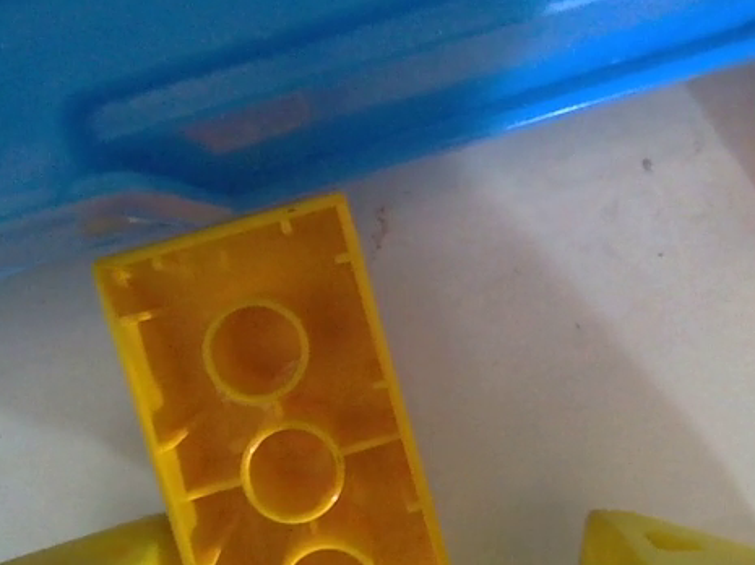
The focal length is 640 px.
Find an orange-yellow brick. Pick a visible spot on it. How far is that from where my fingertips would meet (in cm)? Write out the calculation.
Where the fingertips would meet: pixel (388, 545), depth ≈ 9.4 cm
Orange-yellow brick: pixel (288, 470), depth ≈ 8.3 cm
Ahead = object depth − fingertip depth = 8.3 − 9.4 = -1.1 cm
Right of the fingertips ≈ -1.3 cm
Down from the fingertips ≈ -1.4 cm
Straight-line distance = √(ahead² + right² + down²) = √((-1.1)² + (-1.3)² + (-1.4)²) = 2.2 cm
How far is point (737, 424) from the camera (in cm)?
10.4
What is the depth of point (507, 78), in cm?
6.4
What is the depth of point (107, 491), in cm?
10.0
